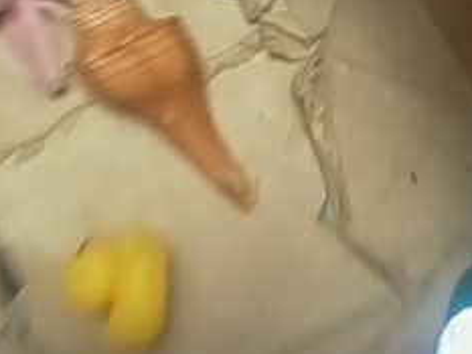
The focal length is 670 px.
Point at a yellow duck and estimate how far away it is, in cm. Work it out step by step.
Location: (118, 276)
Edges: (115, 239), (115, 344)
Apparent size = 344 - 239 = 105 px
Actual size ≈ 2.9 cm
Distance = focal length × actual size / apparent size = 670 × 2.9 / 105 = 18.5 cm
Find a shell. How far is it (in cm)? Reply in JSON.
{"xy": [136, 59], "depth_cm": 18.9}
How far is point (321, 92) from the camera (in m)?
0.21
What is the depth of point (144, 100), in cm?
19.3
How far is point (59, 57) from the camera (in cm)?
20.7
